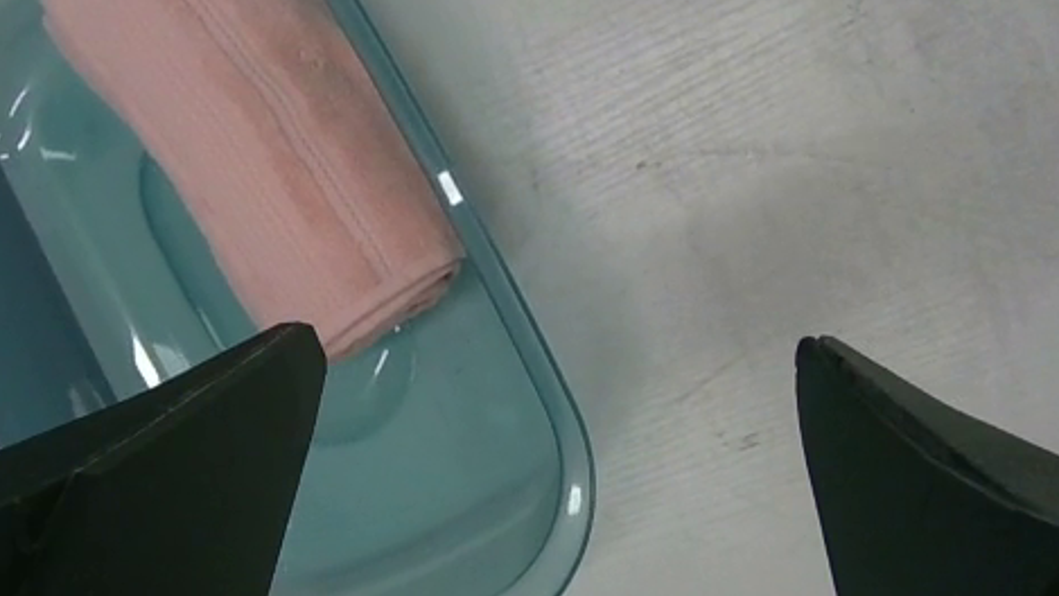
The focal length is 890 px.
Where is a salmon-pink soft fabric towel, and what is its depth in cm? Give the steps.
Location: (186, 12)
Edge pixels: (171, 182), (353, 51)
Size in pixels = sqrt((353 - 171)**2 + (182 - 51)**2) = 224 px
Physical size ~ 8.6 cm
Depth = focal length * physical size / size in pixels = 890 * 8.6 / 224 = 34.2 cm
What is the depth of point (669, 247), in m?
0.39
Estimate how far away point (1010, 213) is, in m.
0.36
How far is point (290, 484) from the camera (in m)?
0.14
